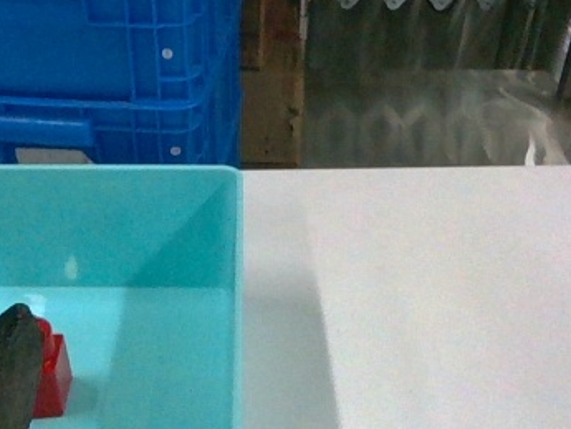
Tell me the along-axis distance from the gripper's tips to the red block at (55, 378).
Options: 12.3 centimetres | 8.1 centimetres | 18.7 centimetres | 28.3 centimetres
18.7 centimetres
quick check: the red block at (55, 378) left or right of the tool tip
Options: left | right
left
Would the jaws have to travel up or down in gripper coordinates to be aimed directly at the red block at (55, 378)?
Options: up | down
down
